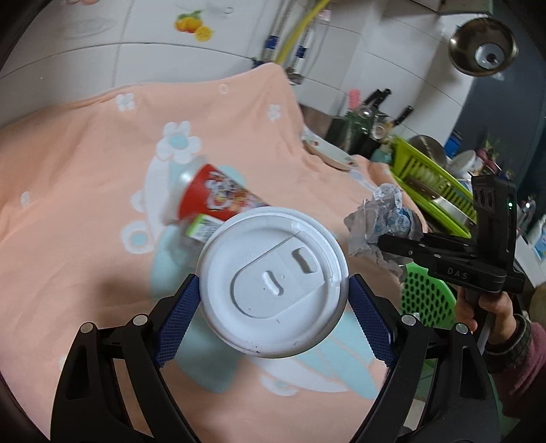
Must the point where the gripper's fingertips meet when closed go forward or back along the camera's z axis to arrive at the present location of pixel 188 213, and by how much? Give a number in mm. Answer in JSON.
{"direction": "forward", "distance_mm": 77}

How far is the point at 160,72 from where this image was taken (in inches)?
10.61

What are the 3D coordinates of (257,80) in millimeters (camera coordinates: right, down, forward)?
(-40, -339, 427)

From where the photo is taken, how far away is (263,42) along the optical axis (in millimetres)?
412

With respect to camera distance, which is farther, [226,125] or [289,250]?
[226,125]

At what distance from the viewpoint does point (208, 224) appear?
0.19 metres

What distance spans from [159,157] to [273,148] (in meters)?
0.27

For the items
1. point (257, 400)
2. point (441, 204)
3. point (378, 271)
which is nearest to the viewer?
point (257, 400)

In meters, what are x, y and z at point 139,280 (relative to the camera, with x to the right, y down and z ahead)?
(-0.138, 0.061, 0.176)

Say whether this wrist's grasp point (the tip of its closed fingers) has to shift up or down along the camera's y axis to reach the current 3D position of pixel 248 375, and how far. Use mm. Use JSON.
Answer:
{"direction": "down", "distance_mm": 100}

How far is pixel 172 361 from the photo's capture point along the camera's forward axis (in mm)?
132

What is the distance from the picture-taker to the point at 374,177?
0.63 metres

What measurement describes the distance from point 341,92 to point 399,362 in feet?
2.70

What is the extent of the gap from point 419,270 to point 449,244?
0.977 feet

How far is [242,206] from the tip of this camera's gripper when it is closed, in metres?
0.11

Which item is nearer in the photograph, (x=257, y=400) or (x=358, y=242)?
(x=257, y=400)

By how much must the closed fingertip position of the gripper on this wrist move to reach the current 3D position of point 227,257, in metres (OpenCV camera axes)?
(-0.025, -0.014, -0.018)

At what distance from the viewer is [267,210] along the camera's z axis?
0.12 m

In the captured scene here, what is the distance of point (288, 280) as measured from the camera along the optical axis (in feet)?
0.36

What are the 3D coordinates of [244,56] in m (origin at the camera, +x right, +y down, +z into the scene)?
(-0.075, -0.410, 0.404)

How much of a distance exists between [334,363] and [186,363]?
0.14 m

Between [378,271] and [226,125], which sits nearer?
[378,271]

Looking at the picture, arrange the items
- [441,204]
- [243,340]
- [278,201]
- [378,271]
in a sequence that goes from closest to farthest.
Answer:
[243,340], [378,271], [278,201], [441,204]

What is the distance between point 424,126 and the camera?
2.206 feet

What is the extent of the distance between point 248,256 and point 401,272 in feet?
0.63

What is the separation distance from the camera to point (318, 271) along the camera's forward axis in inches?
4.31

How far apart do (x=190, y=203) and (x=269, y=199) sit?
167mm
